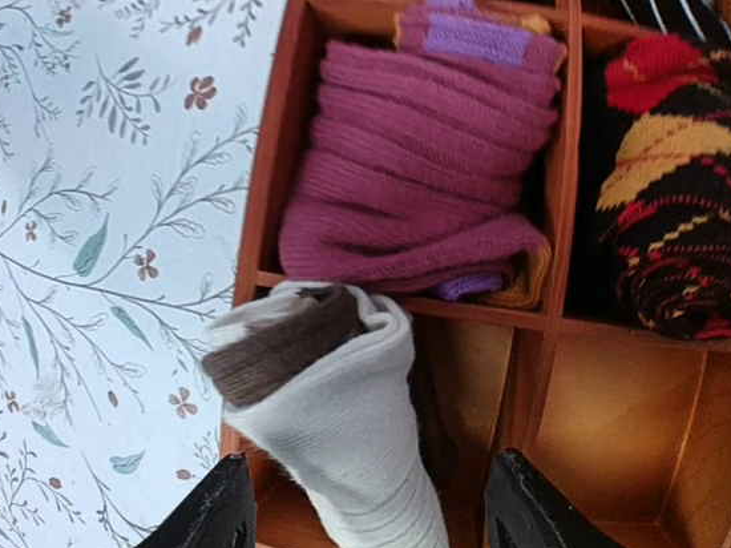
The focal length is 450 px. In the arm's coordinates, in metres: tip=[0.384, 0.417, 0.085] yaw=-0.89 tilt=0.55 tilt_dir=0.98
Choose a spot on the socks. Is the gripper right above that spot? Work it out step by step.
Socks: at (336, 418)
Spot straight below the gripper: (375, 464)
Offset right in the picture ≈ -0.007 m
Offset up in the picture ≈ 0.013 m
Picture right, in the arm's axes = (cos(yaw), sin(yaw)) = (cos(-0.89), sin(-0.89)) = (0.629, -0.777)
Picture up, in the arm's axes = (-sin(yaw), cos(yaw)) = (0.777, 0.629)
Move = offset right × picture right + offset up × picture up = -0.007 × (0.629, -0.777) + 0.013 × (0.777, 0.629) = (0.006, 0.014) m
New position = tip + move = (0.384, 0.417) + (0.006, 0.014) = (0.390, 0.431) m
Length of the move = √(0.006² + 0.014²) = 0.015 m
Lined up (within 0.02 m)? 0.015 < 0.02, so yes
